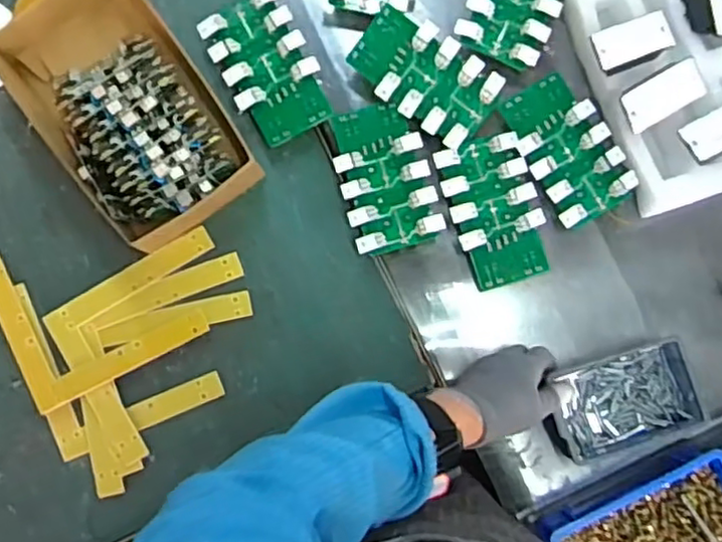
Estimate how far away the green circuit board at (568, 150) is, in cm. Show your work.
Endpoints: (532, 83), (606, 212)
Real size ≈ 15.9 cm
Size in the image = √((606 - 532)² + (212 - 83)²) = 149 px
Focal length ≈ 680 px
Depth = focal length · real size / size in the image = 680 · 15.9 / 149 = 72.6 cm
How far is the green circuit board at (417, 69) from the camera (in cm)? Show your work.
Endpoints: (364, 30), (485, 120)
Real size ≈ 16.2 cm
Size in the image = √((485 - 364)² + (120 - 30)²) = 151 px
Depth = focal length · real size / size in the image = 680 · 16.2 / 151 = 73.0 cm
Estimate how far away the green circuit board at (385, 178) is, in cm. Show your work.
Endpoints: (366, 106), (405, 248)
Real size ≈ 15.8 cm
Size in the image = √((405 - 366)² + (248 - 106)²) = 147 px
Depth = focal length · real size / size in the image = 680 · 15.8 / 147 = 73.1 cm
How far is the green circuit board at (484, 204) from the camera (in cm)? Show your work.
Endpoints: (472, 139), (520, 280)
Real size ≈ 15.9 cm
Size in the image = √((520 - 472)² + (280 - 139)²) = 149 px
Depth = focal length · real size / size in the image = 680 · 15.9 / 149 = 72.6 cm
